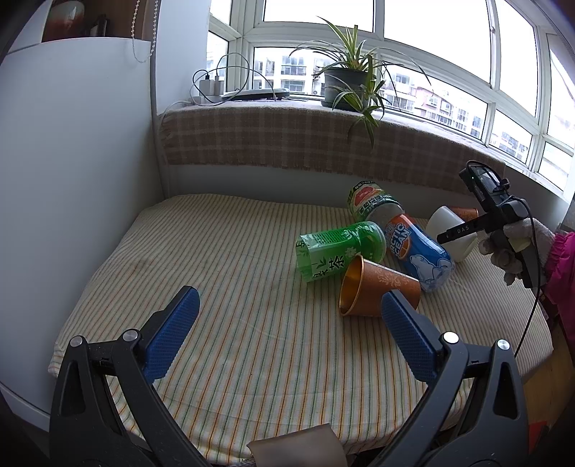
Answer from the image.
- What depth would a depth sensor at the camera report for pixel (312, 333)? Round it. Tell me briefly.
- The camera sees pixel (312, 333) at a depth of 23 cm.
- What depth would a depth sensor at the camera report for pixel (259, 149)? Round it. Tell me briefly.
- The camera sees pixel (259, 149) at a depth of 46 cm.
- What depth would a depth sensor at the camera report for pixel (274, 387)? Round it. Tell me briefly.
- The camera sees pixel (274, 387) at a depth of 17 cm.
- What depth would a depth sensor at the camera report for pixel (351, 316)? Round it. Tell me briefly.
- The camera sees pixel (351, 316) at a depth of 25 cm.
